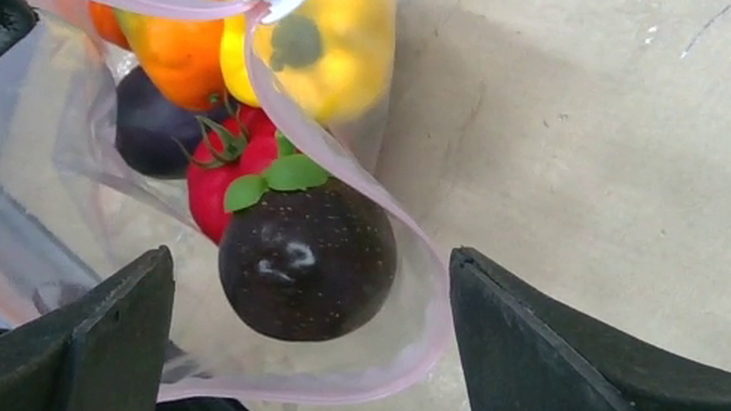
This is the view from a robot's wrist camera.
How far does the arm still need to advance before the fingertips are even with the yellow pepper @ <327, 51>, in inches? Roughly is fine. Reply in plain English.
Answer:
For the fingertips to be even with the yellow pepper @ <327, 51>, the arm must advance 4 inches.
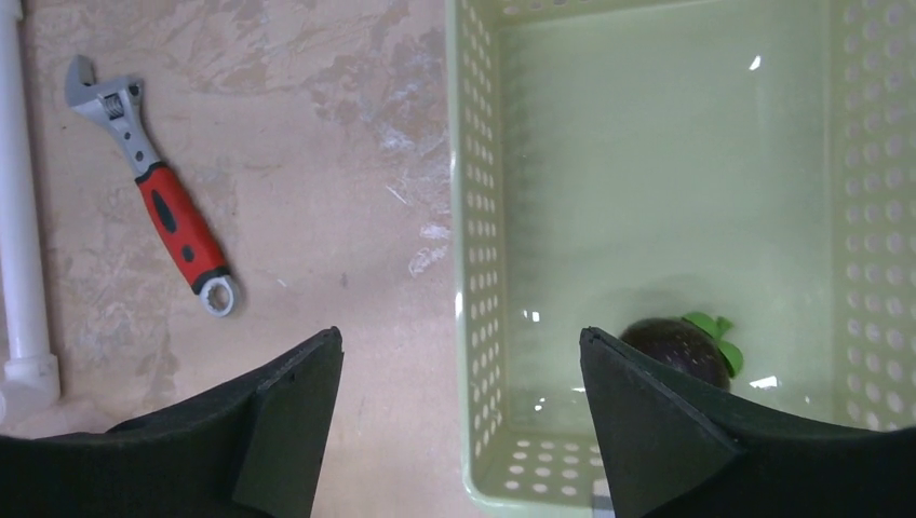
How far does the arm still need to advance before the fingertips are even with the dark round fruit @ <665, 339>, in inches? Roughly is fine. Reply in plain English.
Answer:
For the fingertips to be even with the dark round fruit @ <665, 339>, the arm must advance 2 inches.
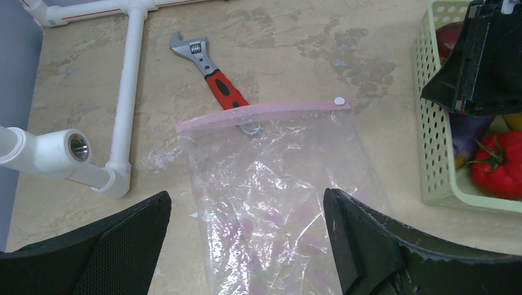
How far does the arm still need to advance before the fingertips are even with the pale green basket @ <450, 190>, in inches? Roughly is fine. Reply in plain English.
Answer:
For the fingertips to be even with the pale green basket @ <450, 190>, the arm must advance 3 inches.
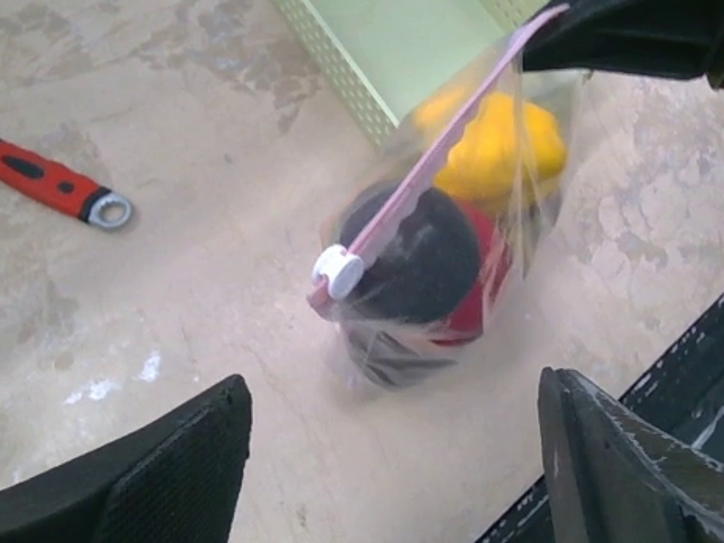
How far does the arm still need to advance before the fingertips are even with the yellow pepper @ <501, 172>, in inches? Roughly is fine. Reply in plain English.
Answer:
For the fingertips to be even with the yellow pepper @ <501, 172>, the arm must advance 6 inches.
